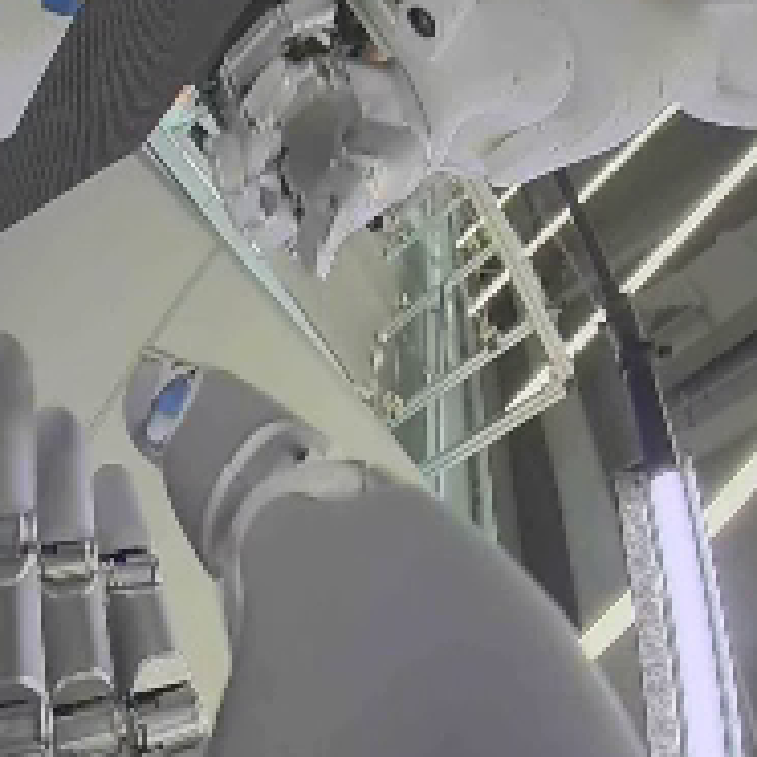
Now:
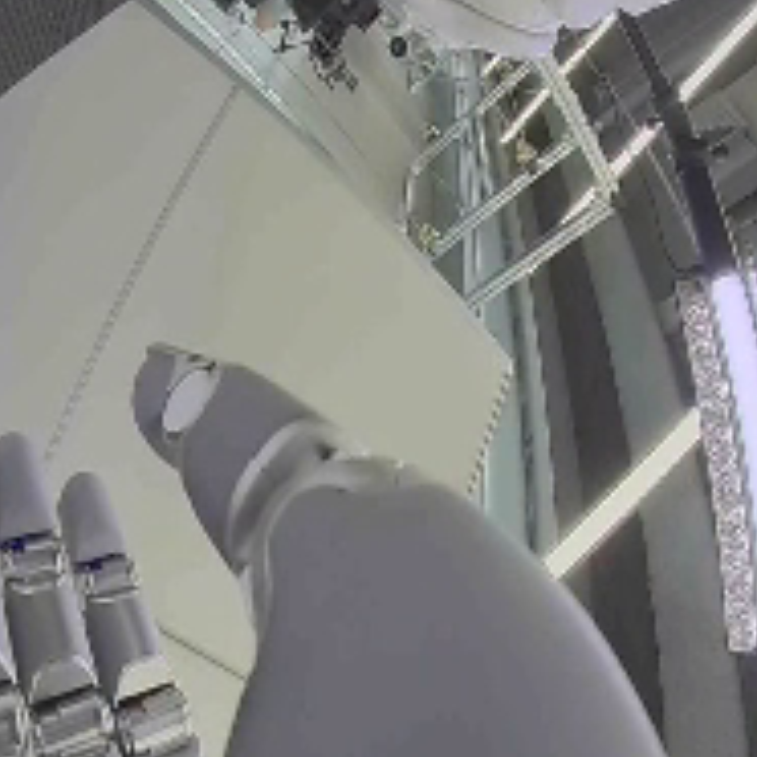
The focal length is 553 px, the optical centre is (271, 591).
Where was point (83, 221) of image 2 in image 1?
[57, 361]
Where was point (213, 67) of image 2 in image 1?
[197, 225]
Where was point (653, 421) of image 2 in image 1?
[602, 587]
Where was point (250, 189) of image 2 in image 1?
[219, 350]
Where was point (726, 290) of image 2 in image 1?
[662, 486]
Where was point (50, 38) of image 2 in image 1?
[29, 199]
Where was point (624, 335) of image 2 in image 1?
[577, 507]
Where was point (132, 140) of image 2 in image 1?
[111, 288]
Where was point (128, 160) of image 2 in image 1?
[105, 307]
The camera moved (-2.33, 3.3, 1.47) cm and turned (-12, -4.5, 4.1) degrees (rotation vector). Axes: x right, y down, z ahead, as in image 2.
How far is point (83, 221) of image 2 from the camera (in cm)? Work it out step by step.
In image 1: (57, 361)
Lens distortion: too large to triangulate
Depth by eye ≈ 118.0 cm
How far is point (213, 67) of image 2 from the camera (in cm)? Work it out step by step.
In image 1: (197, 225)
Lens distortion: too large to triangulate
Depth by eye ≈ 115.4 cm
